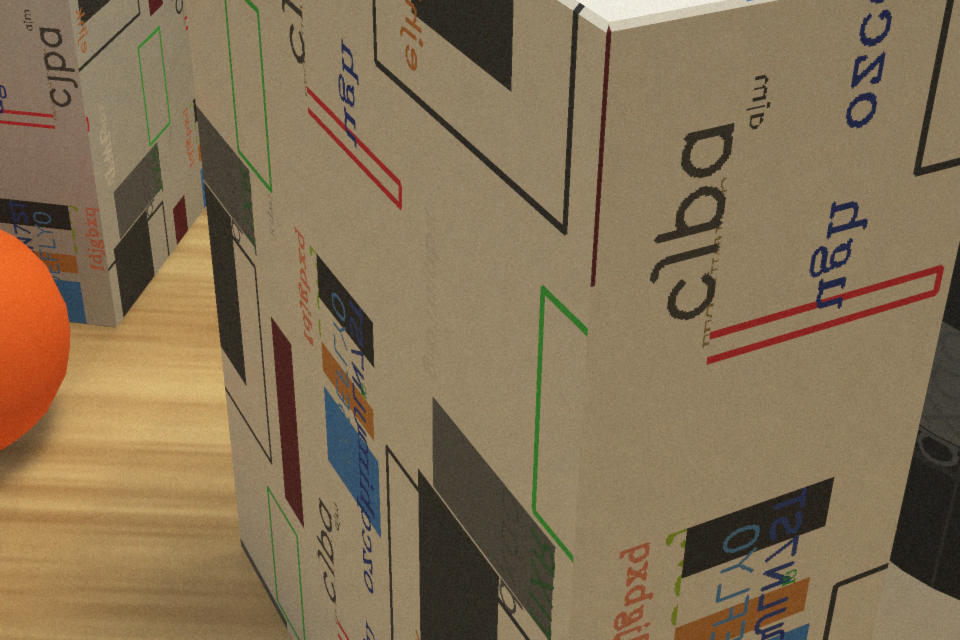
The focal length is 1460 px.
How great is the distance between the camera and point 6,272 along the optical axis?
393mm

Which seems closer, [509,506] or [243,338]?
[509,506]

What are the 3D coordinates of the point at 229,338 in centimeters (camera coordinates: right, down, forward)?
(-5.9, 0.4, 34.3)

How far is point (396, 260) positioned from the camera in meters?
0.23

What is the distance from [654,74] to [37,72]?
1.021 feet

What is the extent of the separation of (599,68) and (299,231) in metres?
0.12

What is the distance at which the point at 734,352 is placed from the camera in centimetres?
19.0

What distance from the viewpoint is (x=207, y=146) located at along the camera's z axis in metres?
0.32

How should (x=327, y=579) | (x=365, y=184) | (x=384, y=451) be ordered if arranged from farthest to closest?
(x=327, y=579), (x=384, y=451), (x=365, y=184)

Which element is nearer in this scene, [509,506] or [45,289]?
[509,506]

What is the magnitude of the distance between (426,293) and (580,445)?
0.05 m

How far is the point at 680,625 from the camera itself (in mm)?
215

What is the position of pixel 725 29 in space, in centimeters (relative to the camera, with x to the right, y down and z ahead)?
(2.7, -3.2, 16.2)

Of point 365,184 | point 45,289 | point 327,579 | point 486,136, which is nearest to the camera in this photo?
point 486,136

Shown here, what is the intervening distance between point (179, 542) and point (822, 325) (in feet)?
0.79

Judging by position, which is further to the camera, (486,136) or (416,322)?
(416,322)

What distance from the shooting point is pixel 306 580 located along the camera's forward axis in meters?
0.33

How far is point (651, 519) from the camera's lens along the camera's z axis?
19.9 cm

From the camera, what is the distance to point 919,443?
310 mm

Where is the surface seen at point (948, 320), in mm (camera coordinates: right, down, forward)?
(94, 0, 292)

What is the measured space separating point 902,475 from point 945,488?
9.4 centimetres

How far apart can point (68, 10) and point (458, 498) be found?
0.25 metres

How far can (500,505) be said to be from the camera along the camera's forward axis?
0.21 meters
